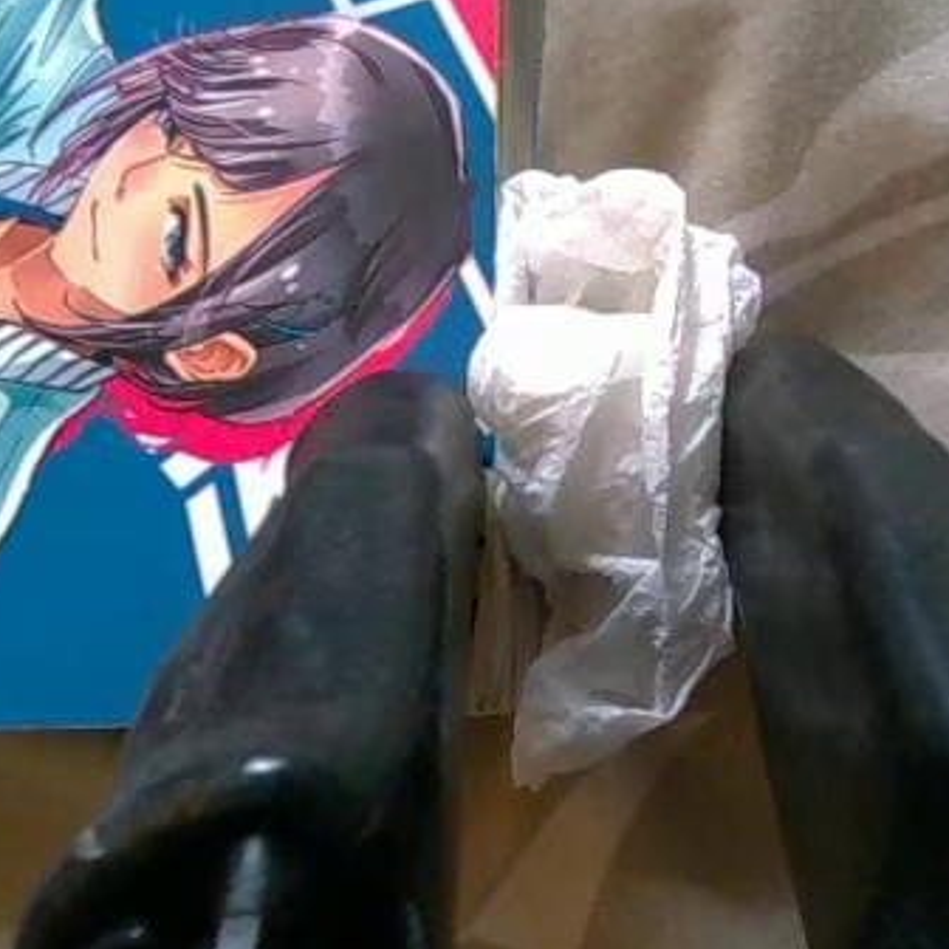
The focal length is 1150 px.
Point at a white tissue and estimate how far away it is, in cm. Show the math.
Pixel: (628, 306)
Edges: (578, 765), (628, 174)
Size in pixels = √((628 − 578)² + (765 − 174)²) = 593 px
Physical size ≈ 6.0 cm
Depth = focal length × physical size ÷ size in pixels = 1150 × 6.0 ÷ 593 = 11.6 cm
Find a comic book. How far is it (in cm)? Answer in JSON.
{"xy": [88, 88], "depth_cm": 13.5}
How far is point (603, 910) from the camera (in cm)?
10.8
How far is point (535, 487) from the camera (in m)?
0.105
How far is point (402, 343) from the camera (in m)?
0.110
